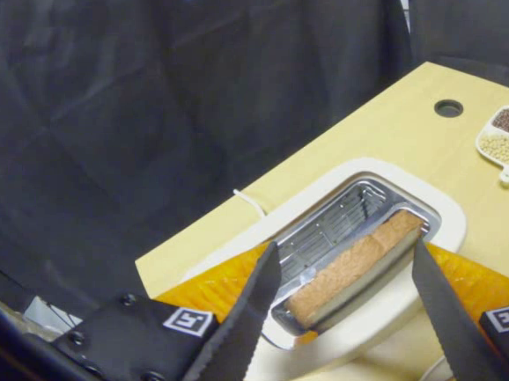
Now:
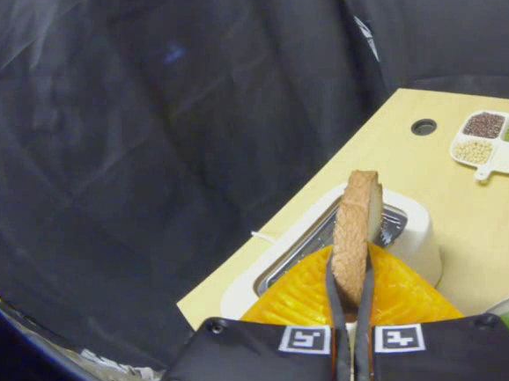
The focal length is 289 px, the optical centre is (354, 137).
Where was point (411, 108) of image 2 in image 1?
[437, 85]
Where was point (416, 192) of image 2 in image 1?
[433, 177]
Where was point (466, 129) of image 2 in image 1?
[496, 122]
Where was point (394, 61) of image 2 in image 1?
[427, 33]
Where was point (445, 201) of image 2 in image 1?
[458, 196]
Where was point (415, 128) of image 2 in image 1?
[438, 107]
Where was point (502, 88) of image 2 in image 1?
out of view
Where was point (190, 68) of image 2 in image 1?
[205, 0]
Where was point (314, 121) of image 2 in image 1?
[327, 78]
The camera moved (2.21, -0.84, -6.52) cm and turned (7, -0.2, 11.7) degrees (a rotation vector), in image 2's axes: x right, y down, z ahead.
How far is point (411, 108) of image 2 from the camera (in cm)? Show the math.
Same point in image 1: (437, 85)
Lens distortion: too large to triangulate
Estimated depth ≈ 65.4 cm
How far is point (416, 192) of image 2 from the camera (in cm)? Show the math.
Same point in image 1: (433, 177)
Lens distortion: too large to triangulate
Estimated depth ≈ 44.3 cm
